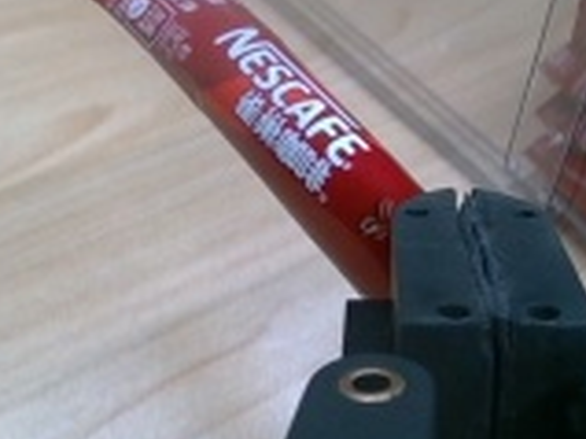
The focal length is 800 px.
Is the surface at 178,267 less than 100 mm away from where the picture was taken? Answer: no
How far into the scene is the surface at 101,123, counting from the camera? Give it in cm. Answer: 24.1 cm
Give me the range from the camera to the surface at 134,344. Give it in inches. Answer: 7.4 in
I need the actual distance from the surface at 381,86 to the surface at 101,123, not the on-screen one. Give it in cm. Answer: 8.5 cm
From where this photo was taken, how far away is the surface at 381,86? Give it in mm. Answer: 252 mm
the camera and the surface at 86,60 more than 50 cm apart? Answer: no
